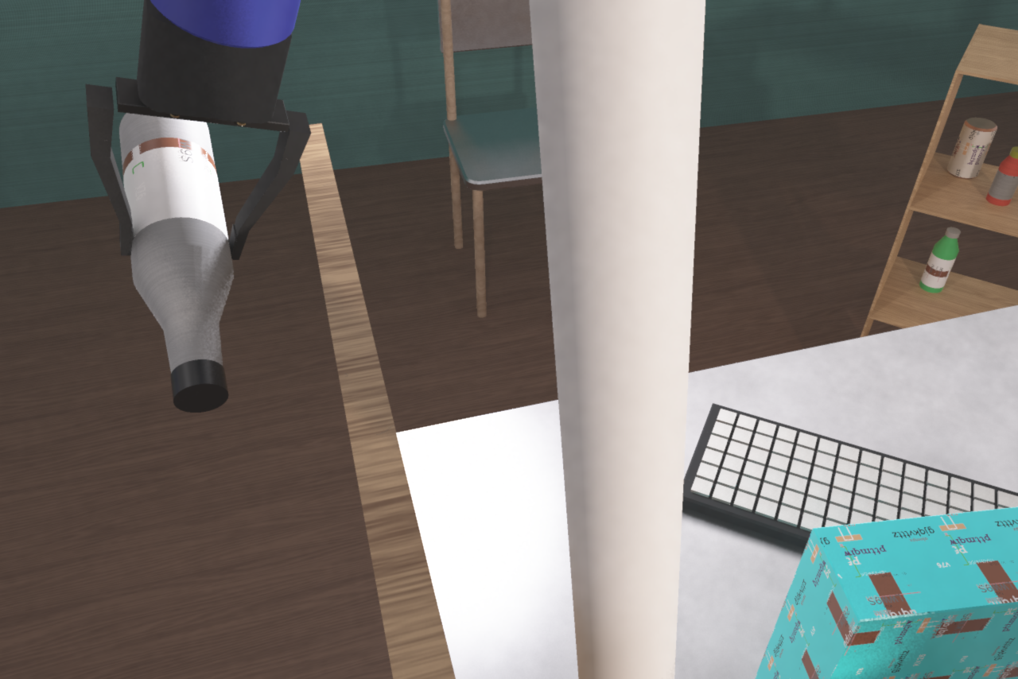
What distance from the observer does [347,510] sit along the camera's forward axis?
74.11 inches

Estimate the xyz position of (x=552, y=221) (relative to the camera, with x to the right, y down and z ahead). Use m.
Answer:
(0.011, -0.030, 0.209)

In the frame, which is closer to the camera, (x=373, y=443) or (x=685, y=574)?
(x=373, y=443)

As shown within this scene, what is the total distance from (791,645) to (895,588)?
9.9 cm

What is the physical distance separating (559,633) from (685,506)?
16.8cm

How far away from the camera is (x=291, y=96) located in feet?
9.582

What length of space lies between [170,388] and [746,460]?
6.073ft

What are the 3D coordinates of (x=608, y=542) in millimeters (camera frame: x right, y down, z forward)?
(33, 66, 264)

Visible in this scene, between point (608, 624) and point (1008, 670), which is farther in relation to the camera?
point (1008, 670)

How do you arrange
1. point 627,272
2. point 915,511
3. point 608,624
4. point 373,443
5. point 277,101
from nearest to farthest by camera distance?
1. point 627,272
2. point 608,624
3. point 373,443
4. point 277,101
5. point 915,511

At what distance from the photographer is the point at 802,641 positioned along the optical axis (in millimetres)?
489

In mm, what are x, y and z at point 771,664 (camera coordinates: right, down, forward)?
(176, 218, 541)

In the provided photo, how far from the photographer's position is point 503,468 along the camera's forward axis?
2.487ft

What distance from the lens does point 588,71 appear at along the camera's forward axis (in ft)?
0.578

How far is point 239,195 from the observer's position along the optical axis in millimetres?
2994

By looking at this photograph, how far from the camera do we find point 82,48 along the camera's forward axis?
2.661m

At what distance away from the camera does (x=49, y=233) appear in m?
2.802

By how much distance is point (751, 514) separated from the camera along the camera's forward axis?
2.292 ft

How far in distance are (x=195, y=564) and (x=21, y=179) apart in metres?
1.866

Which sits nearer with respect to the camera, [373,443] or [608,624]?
[608,624]

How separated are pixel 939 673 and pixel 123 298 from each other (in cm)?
252.7

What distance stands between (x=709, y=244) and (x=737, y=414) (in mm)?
2025

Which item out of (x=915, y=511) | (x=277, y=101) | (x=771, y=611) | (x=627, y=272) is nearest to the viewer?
(x=627, y=272)
